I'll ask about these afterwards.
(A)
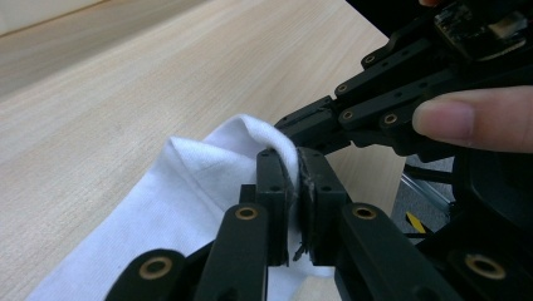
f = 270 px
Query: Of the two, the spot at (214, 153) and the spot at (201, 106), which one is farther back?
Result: The spot at (201, 106) is farther.
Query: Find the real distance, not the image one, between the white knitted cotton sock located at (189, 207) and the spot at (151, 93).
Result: Best guess: 8.7 centimetres.
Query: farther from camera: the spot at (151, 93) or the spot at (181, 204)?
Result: The more distant is the spot at (151, 93).
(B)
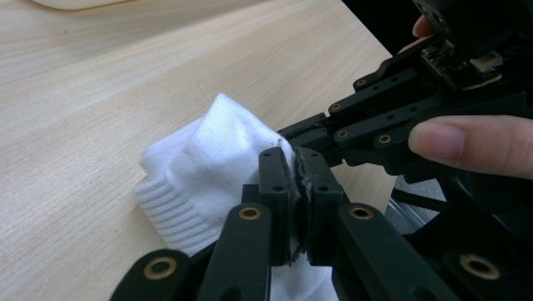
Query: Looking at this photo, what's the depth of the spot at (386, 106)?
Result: The camera is 14.7 centimetres from the spot at (386, 106).
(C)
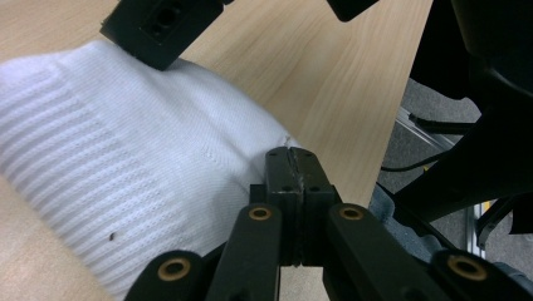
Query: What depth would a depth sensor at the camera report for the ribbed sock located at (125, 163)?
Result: It's 7.3 centimetres away.
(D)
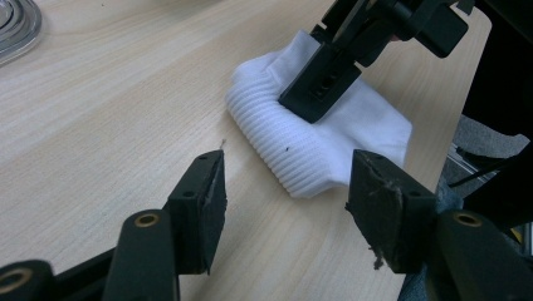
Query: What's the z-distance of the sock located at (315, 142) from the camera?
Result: I'd estimate 14.4 centimetres.
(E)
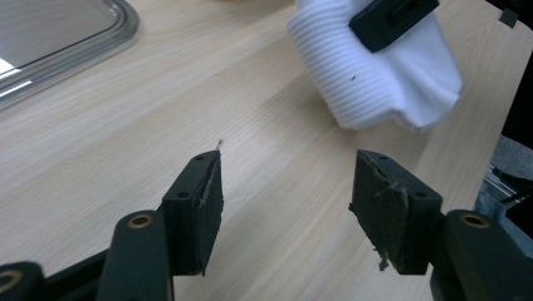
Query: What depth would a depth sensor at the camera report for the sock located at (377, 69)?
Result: Roughly 14.8 centimetres from the viewpoint.
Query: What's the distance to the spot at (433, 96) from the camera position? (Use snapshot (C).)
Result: 126.6 centimetres or so.
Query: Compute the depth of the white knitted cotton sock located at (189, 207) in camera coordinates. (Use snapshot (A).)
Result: That's 11.2 centimetres.
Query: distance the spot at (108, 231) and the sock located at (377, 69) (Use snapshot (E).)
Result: My estimate is 15.8 centimetres.
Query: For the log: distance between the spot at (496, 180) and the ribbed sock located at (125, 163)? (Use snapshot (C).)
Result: It comes to 34.3 centimetres.
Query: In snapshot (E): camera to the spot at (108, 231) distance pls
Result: 12.5 centimetres.
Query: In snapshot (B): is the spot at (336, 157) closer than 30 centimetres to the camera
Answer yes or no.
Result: yes
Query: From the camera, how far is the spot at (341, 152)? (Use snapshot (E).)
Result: I'd say 18.3 centimetres.
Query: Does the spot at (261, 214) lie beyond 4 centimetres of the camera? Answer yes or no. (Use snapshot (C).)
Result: yes
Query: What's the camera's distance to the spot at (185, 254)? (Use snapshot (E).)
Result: Estimated at 6.5 centimetres.
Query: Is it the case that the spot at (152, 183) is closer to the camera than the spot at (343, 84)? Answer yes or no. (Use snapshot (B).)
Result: yes
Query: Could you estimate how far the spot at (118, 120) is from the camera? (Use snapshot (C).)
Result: Around 7.4 centimetres.
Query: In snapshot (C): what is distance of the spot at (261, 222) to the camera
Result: 6.5 centimetres.
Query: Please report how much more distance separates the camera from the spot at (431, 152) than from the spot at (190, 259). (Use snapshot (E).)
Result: My estimate is 13.9 centimetres.
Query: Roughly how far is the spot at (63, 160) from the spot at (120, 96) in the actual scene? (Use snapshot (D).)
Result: 4.6 centimetres
